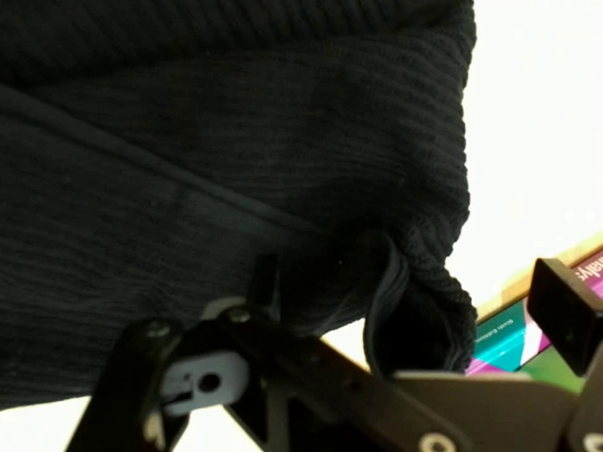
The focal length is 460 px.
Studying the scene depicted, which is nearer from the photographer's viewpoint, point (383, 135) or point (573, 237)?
point (383, 135)

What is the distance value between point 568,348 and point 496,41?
0.145 meters

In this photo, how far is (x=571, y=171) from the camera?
0.241m

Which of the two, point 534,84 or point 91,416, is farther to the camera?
point 534,84

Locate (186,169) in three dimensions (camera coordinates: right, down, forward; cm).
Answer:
(-4.7, -2.3, 19.2)

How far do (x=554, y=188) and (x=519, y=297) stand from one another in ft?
0.221

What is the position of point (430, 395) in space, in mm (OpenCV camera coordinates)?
(25, 33, 89)

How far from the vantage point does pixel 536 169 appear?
23.8 cm

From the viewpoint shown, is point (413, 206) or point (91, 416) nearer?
point (91, 416)

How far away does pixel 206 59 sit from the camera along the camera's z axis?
0.176 meters

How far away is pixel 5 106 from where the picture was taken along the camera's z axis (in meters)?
0.178

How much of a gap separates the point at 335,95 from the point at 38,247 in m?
0.133

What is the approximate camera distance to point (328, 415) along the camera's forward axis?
0.264 ft

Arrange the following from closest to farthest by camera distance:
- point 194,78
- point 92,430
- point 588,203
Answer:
point 92,430, point 194,78, point 588,203

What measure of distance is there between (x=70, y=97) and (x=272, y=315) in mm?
124

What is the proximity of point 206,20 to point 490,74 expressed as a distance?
0.432 ft

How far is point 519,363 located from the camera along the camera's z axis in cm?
26.0

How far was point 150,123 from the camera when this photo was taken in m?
0.186

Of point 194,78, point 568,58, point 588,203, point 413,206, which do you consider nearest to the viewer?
point 194,78

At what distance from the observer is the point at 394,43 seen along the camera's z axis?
176 mm

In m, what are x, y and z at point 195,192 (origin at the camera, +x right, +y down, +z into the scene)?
(-0.044, -0.014, 0.194)

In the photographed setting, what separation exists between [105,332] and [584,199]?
0.255m

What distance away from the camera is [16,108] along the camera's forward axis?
0.586ft
